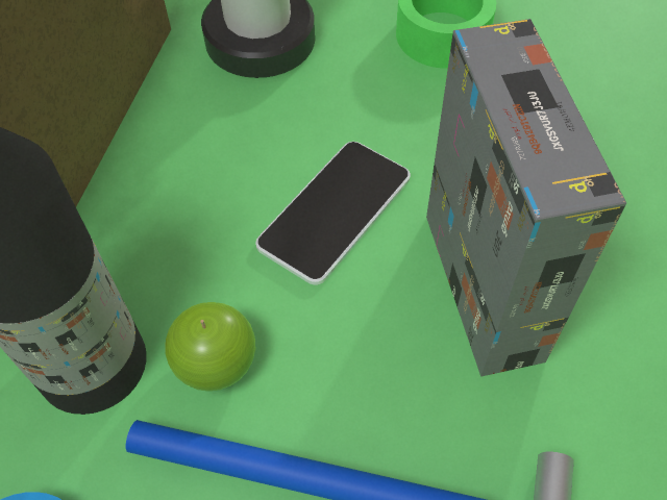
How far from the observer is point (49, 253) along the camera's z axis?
454 mm

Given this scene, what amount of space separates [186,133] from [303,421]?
0.327 m

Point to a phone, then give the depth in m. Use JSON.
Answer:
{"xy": [332, 213], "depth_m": 0.708}

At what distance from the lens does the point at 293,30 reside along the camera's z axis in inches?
31.65

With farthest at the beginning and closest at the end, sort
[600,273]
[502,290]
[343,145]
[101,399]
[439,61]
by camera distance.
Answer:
[439,61] > [343,145] > [600,273] > [101,399] > [502,290]

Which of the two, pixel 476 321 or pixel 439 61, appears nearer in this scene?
pixel 476 321

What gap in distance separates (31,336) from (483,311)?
319mm

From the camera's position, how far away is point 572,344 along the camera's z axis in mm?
639

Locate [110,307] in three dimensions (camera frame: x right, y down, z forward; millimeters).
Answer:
(-156, 41, 547)

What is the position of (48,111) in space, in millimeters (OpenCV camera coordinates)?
(-237, -115, 649)

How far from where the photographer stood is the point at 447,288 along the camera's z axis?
2.203ft

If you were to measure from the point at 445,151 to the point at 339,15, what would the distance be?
336 millimetres

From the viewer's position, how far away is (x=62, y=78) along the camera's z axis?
65.9 centimetres

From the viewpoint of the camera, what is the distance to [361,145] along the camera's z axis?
0.752 meters

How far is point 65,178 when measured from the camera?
697 millimetres

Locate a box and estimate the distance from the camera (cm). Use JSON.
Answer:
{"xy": [515, 195], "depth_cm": 46.4}

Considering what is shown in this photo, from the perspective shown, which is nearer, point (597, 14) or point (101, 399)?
point (101, 399)

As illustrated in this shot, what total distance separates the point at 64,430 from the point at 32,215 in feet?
0.801

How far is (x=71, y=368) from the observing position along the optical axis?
548 mm
